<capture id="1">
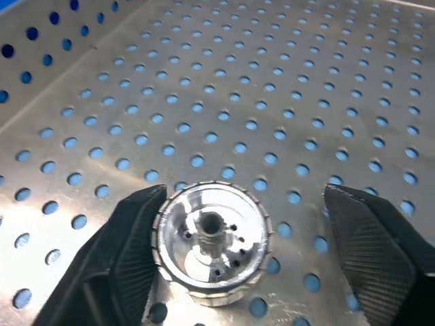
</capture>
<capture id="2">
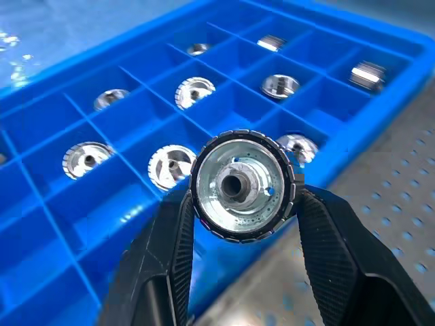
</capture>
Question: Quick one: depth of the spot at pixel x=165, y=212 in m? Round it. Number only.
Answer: 0.08

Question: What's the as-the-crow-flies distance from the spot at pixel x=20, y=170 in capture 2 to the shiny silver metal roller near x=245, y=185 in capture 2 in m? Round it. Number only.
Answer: 0.19

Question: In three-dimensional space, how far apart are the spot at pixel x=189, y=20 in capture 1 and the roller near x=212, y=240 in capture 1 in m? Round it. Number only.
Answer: 0.18

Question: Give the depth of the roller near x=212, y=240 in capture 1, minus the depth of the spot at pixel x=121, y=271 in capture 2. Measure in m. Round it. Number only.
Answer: 0.02

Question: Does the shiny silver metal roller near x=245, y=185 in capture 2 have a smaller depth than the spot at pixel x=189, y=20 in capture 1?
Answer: Yep

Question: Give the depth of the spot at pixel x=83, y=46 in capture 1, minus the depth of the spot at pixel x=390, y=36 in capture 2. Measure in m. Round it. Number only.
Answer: -0.06

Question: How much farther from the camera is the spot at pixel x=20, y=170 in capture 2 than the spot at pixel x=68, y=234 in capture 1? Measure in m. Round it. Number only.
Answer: 0.09

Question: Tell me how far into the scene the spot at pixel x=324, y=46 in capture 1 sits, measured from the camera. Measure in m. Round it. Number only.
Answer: 0.19

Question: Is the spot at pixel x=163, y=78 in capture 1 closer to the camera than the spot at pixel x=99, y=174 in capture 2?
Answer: Yep

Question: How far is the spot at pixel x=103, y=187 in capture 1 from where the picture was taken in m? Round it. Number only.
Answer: 0.12

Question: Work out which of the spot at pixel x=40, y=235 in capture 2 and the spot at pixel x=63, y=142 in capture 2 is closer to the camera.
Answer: spot at pixel x=40, y=235 in capture 2

